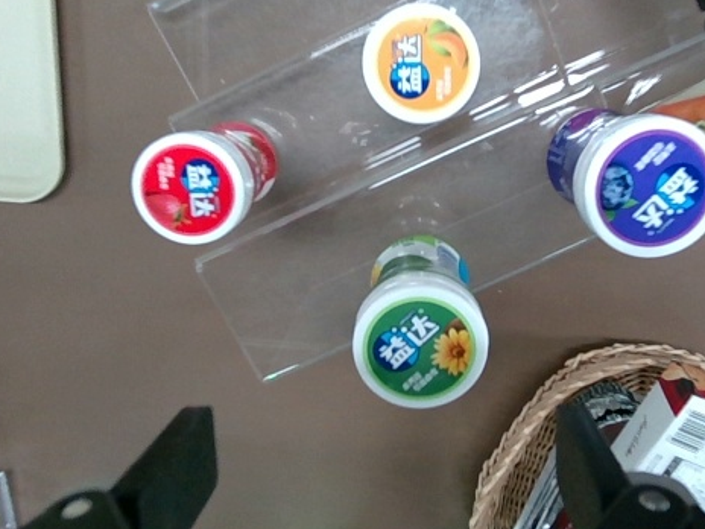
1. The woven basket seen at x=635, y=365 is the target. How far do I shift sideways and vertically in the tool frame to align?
Right 15.9cm, then down 9.3cm.
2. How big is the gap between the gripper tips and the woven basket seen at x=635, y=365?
31.9cm.
